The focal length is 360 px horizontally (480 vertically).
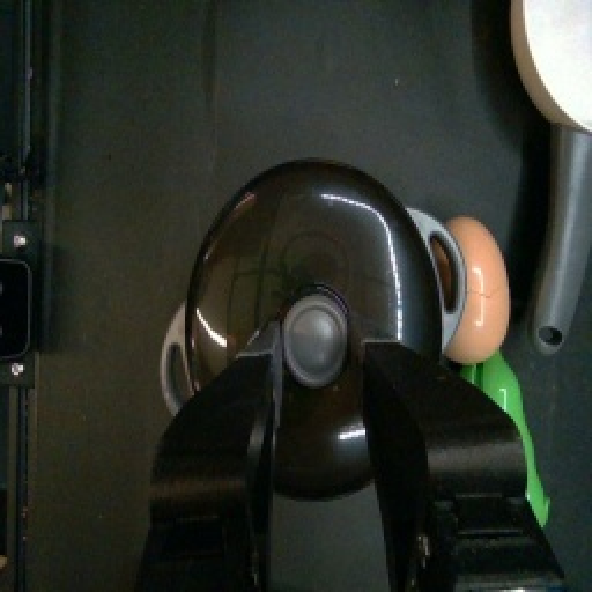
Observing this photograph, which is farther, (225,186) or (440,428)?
(225,186)

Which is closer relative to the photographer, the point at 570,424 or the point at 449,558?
the point at 449,558

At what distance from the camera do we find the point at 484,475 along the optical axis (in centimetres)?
7.1

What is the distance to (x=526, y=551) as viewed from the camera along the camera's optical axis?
0.065 meters

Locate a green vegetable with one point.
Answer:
(505,405)

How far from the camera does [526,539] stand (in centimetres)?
6.6

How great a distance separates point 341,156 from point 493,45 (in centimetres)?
10.6

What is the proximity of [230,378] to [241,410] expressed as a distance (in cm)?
1.6

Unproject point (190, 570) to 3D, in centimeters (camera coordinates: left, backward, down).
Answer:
(1.9, -6.5, 3.7)

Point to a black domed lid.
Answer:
[290, 255]

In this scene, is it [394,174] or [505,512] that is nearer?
[505,512]

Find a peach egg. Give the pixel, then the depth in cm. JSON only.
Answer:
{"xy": [477, 278], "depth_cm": 19.5}

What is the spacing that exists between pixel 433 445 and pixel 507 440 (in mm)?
15

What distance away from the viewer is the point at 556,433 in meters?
0.224

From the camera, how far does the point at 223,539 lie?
0.068 metres

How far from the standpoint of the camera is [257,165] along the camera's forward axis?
22.4cm

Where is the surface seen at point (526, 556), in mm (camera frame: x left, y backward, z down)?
(-41, -64, 35)

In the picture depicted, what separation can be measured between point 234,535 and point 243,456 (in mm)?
11

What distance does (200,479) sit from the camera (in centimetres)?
7.0

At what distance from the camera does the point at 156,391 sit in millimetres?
228
